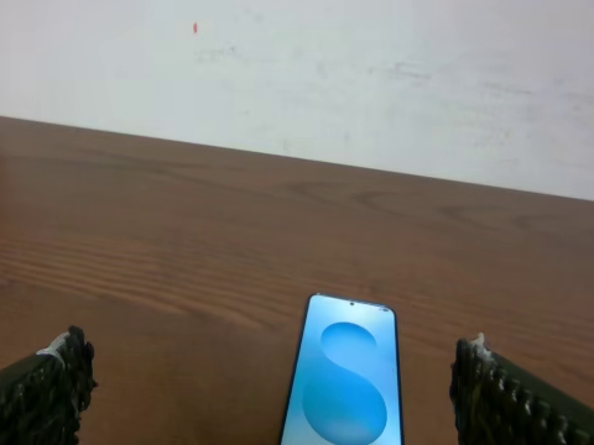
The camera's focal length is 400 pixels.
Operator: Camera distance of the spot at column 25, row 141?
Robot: 56.3 centimeters
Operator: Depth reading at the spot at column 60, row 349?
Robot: 8.6 centimeters
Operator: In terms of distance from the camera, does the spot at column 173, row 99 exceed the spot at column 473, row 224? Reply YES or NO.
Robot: YES
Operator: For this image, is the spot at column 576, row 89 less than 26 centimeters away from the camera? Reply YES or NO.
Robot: NO
